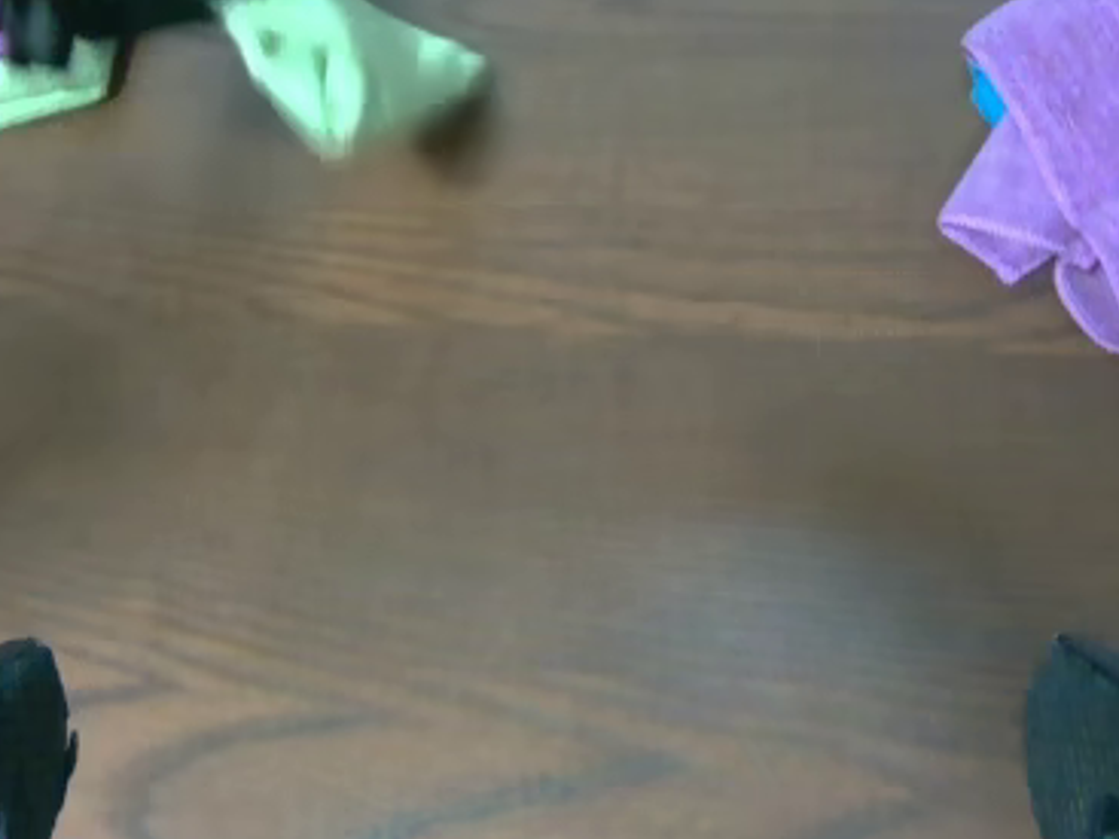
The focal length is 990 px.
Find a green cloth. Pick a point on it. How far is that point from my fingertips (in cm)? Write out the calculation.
Where the fingertips would meet: pixel (528, 719), depth ≈ 9.5 cm
Green cloth: pixel (361, 74), depth ≈ 43.8 cm
Ahead = object depth - fingertip depth = 43.8 - 9.5 = 34.3 cm
Right of the fingertips ≈ -7.5 cm
Down from the fingertips ≈ -15.9 cm
Distance = √(ahead² + right² + down²) = √(34.3² + (-7.5)² + (-15.9)²) = 38.5 cm
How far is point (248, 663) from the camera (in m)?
0.39
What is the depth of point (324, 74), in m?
0.44
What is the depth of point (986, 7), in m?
0.52
